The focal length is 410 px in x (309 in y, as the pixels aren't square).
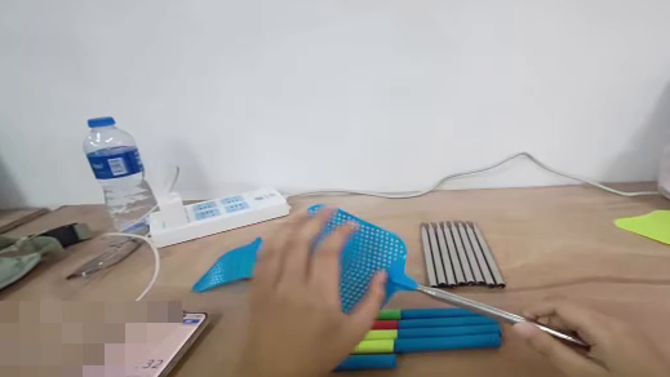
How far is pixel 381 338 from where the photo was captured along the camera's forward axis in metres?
0.397

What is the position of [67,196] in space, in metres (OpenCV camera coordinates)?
(-0.504, 0.008, 0.906)

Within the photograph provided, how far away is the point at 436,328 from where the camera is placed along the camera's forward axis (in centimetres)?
39.6

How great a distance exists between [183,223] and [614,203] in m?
0.650

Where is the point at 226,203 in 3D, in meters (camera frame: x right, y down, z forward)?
(-0.168, 0.027, 0.718)

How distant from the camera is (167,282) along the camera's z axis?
0.579m

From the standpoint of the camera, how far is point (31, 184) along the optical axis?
0.906m

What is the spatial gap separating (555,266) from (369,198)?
0.341m

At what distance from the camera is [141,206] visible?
72.9 centimetres

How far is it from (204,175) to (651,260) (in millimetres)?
708

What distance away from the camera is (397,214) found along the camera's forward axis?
65.4 centimetres

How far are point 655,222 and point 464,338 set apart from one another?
1.204 ft

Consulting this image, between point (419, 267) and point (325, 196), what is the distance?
0.300 meters

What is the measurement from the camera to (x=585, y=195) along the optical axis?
63.3cm

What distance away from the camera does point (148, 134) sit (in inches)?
31.35

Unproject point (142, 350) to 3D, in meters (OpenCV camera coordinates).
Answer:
(-0.164, 0.184, 0.440)

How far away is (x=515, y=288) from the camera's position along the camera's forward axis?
441 millimetres

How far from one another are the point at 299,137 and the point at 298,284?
0.484 m
